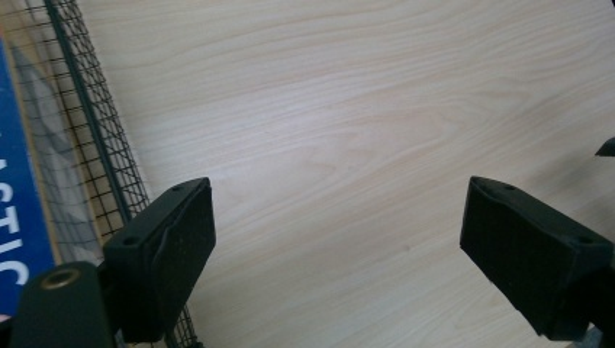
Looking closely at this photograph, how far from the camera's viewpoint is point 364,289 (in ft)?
0.844

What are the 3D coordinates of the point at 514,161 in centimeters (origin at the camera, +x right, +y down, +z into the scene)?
(20.8, -1.3, 31.5)

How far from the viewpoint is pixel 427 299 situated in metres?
0.270

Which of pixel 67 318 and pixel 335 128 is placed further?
pixel 335 128

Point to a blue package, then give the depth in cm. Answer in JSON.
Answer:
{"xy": [18, 210], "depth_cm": 12.1}

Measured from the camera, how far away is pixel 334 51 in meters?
0.280

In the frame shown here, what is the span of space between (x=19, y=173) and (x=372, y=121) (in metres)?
0.237

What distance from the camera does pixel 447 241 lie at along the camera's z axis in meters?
0.283

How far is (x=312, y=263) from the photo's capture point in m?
0.250

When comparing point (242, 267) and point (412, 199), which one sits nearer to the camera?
point (242, 267)

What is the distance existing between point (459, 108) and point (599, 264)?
0.901 ft

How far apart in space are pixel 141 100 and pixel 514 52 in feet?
1.208

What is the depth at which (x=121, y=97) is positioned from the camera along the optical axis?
0.753 ft

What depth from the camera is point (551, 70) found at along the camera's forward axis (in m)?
0.346

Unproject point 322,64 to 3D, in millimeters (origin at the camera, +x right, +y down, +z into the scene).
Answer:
(13, -96, 275)

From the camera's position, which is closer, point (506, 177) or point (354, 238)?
point (354, 238)

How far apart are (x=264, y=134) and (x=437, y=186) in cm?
16.3

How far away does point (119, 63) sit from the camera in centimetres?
23.2
